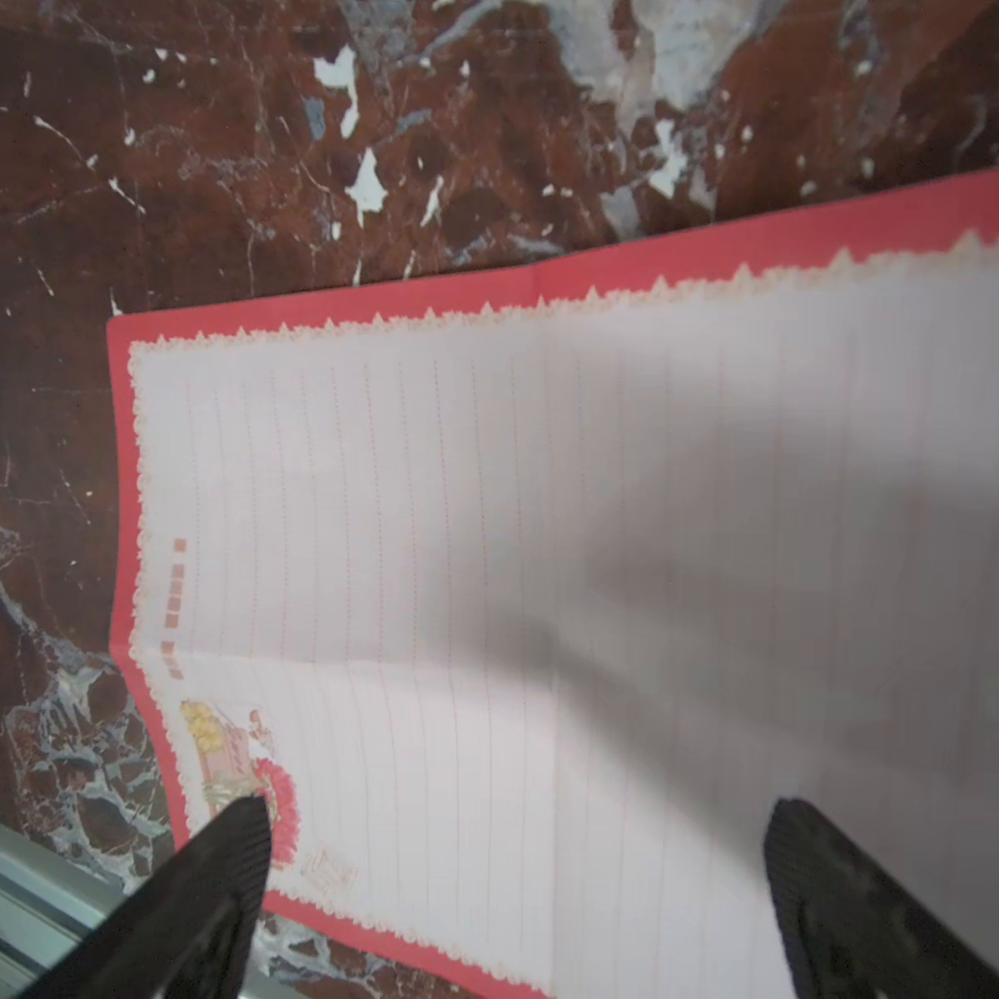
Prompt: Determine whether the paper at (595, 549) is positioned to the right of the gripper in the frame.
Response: yes

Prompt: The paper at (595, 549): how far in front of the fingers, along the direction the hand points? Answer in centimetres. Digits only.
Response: 4.2

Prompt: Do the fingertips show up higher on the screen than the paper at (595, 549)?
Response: no

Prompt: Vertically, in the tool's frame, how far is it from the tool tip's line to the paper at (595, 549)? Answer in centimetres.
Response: up 2.5

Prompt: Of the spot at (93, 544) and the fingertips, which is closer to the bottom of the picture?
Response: the fingertips

